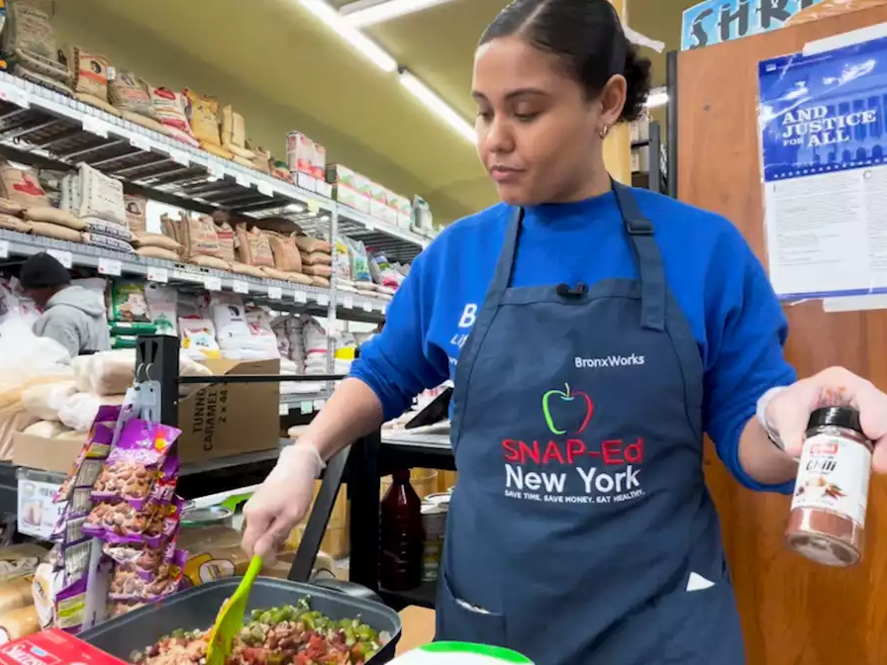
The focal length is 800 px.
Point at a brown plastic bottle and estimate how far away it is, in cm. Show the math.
Pixel: (401, 536)
Edge pixels: (401, 471), (401, 591)
Span in the image = 591 - 471 = 120 px
Actual span ≈ 20.0 cm
Depth = focal length × actual span / span in the image = 800 × 20.0 / 120 = 133.3 cm
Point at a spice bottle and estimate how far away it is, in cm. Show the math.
Pixel: (832, 489)
Edge pixels: (825, 564), (839, 407)
Span in the image = √((839 - 825)² + (564 - 407)²) = 158 px
Actual span ≈ 11.5 cm
Depth = focal length × actual span / span in the image = 800 × 11.5 / 158 = 58.2 cm
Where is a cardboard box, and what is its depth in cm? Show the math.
Pixel: (230, 413)
Edge pixels: (178, 455), (278, 372)
Span in the image = √((278 - 178)² + (455 - 372)²) = 130 px
Actual span ≈ 18.4 cm
Depth = focal length × actual span / span in the image = 800 × 18.4 / 130 = 113.2 cm
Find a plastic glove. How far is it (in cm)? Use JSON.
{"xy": [847, 394], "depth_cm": 64.9}
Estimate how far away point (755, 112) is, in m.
1.206
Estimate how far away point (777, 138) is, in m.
1.183
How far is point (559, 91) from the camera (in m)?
0.831
